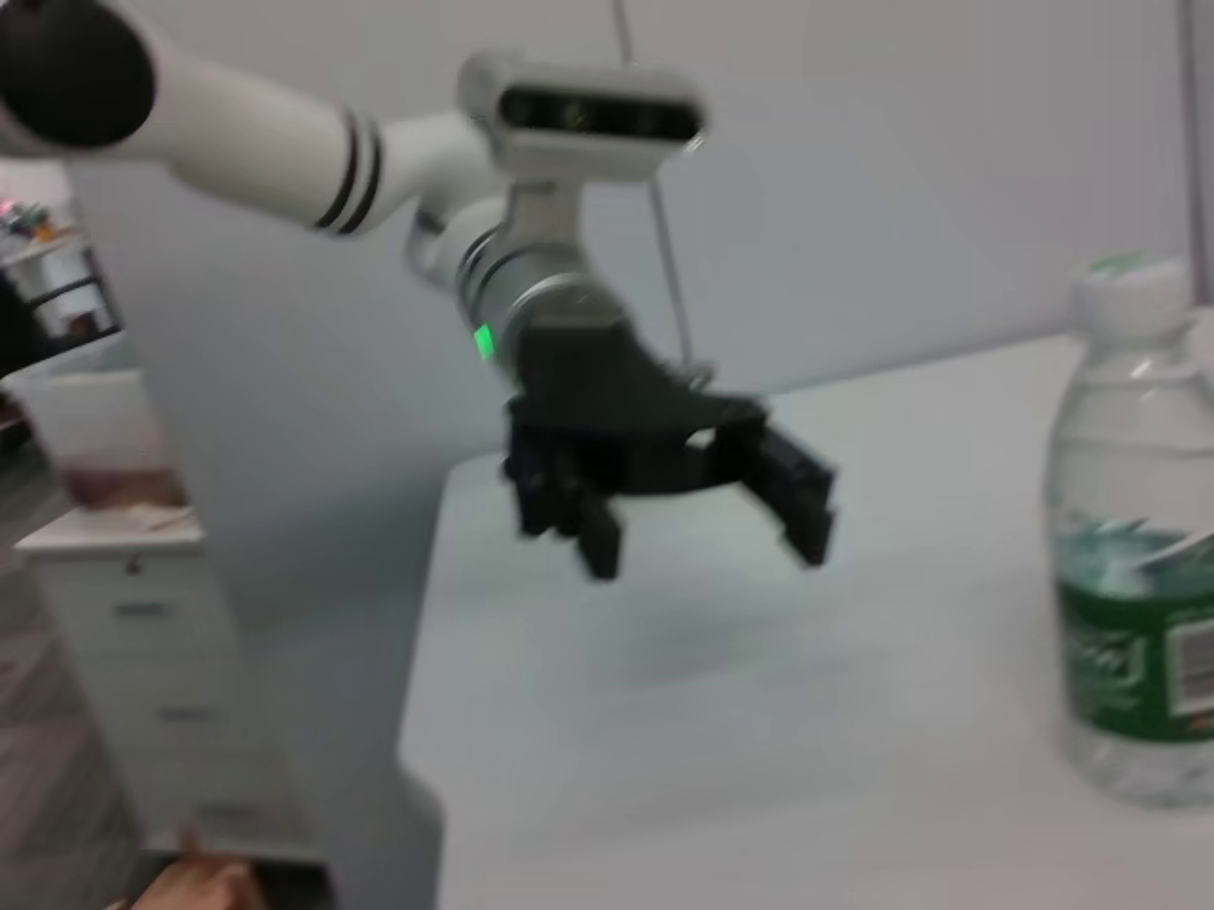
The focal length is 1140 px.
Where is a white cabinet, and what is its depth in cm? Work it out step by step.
Pixel: (154, 664)
Endpoints: (100, 512), (245, 854)
Size in pixels = sqrt((245 - 100)**2 + (854 - 512)**2) = 371 px
True size ~ 55.0 cm
Depth = focal length * true size / size in pixels = 1140 * 55.0 / 371 = 169.0 cm
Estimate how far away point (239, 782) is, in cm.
167.3
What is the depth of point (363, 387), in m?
0.85
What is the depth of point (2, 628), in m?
2.90
